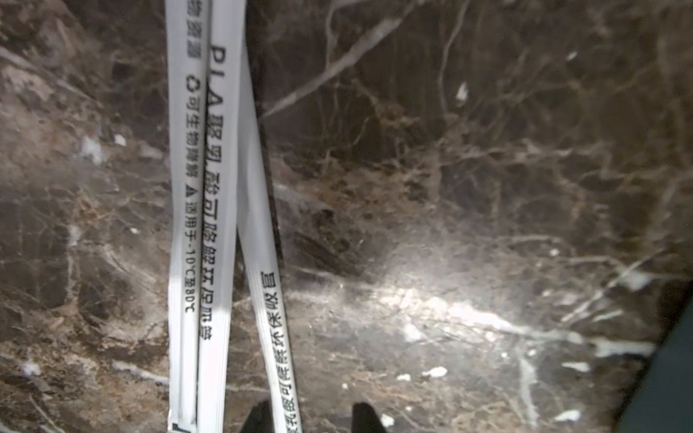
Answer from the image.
Report the depth value at the marble table near (454,199). Measure in cm.
=> 10.8
What's the camera's distance to point (541,66), in cm?
=> 9.7
What's the distance from my viewpoint to the desk near (505,174), in cm?
=> 10.6
Does point (420,59) or point (108,425) sit farther from the camera?
=> point (108,425)
How much distance separates the camera from point (108,244), in cm?
=> 10.9
How far into the scene is point (273,36), counting from the camera, in cm?
=> 9.1
